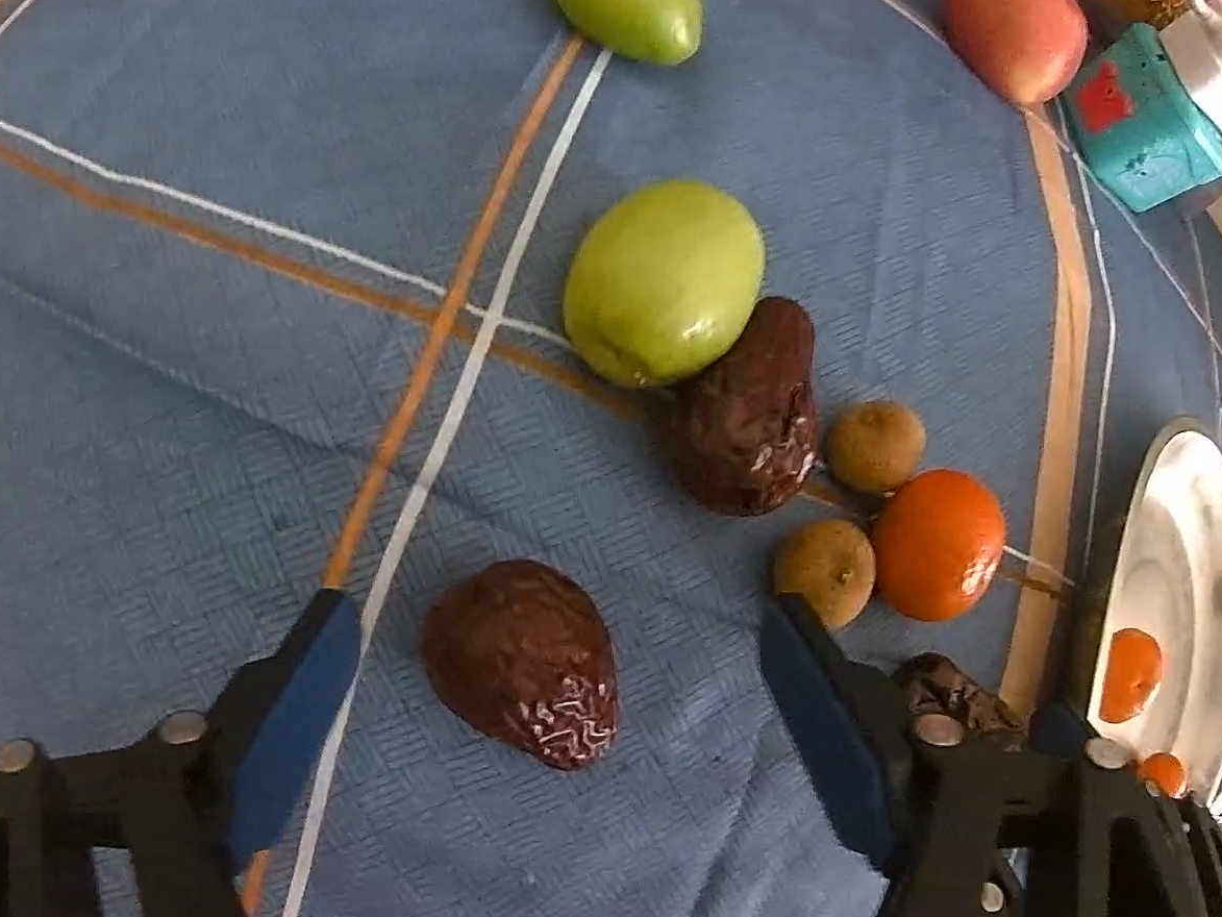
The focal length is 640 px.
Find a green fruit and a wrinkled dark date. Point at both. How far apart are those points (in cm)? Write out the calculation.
Green fruit: pixel (668, 271), depth ≈ 12.3 cm
Wrinkled dark date: pixel (518, 652), depth ≈ 10.7 cm
Offset in the image plane ≈ 7.6 cm
Depth offset = 12.3 - 10.7 = 1.6 cm
Distance = √(offset in the image plane² + depth offset²) = √(7.6² + 1.6²) = 7.8 cm
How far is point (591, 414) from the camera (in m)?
0.145
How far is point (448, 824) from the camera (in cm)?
12.0
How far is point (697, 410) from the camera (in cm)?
12.8
